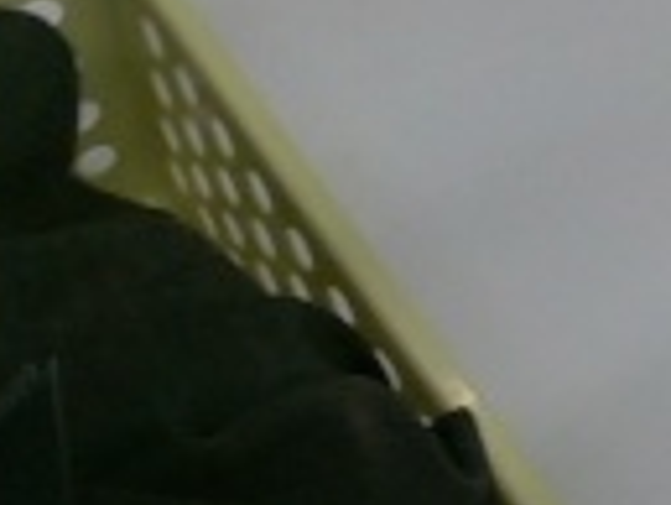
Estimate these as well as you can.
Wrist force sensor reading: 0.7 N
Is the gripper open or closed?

Can't tell; no gripper clearly visible

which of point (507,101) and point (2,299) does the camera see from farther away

Point (507,101).

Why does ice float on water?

Ice floats because it is less dense than liquid water.

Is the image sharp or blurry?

The image is blurry and low in detail.

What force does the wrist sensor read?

0.7 N

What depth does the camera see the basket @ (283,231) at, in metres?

Approximately 0.221 metres.

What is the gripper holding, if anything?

Can't tell from this view

